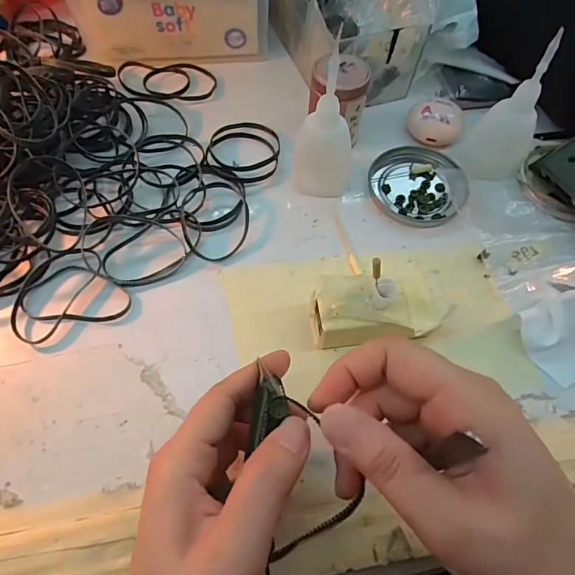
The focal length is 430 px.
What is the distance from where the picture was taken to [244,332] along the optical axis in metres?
0.291

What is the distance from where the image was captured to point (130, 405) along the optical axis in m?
0.265

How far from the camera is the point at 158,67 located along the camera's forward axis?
425 mm

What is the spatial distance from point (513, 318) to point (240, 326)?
18.3 centimetres

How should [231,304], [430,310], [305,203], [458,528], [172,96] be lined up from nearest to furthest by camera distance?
[458,528]
[430,310]
[231,304]
[305,203]
[172,96]

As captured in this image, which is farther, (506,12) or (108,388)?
(506,12)

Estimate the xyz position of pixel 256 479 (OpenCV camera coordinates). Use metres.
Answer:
(-0.011, 0.071, 0.159)

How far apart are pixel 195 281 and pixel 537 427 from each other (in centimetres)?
24.3

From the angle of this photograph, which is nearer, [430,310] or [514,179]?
[430,310]

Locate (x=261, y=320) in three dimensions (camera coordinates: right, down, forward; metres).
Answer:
(-0.018, 0.023, 0.297)

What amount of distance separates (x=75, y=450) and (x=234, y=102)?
31.9cm

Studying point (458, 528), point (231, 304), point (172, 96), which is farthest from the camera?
point (172, 96)

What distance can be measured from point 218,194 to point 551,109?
0.311m

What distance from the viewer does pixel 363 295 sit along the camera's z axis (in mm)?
268

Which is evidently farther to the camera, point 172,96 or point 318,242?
point 172,96

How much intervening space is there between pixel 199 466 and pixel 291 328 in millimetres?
127

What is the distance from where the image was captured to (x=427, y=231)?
1.082ft

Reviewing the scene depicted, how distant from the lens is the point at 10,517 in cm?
23.4

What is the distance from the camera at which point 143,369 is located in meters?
0.277

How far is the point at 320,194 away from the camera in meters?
0.337

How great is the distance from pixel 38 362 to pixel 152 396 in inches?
3.18

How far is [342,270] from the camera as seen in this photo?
0.314 meters

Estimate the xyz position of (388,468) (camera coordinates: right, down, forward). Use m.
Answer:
(0.037, 0.066, 0.156)
